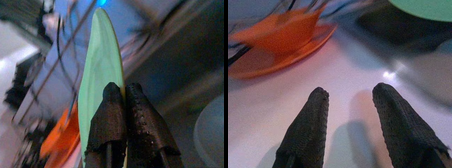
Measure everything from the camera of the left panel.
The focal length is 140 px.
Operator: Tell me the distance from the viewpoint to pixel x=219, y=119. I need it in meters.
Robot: 0.273 m
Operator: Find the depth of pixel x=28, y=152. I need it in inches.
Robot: 26.1 in
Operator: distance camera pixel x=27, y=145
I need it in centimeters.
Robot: 68.7 cm
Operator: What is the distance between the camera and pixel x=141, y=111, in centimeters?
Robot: 6.6 cm
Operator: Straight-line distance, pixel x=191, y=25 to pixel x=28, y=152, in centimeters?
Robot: 81.9 cm
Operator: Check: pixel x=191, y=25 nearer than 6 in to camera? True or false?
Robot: False
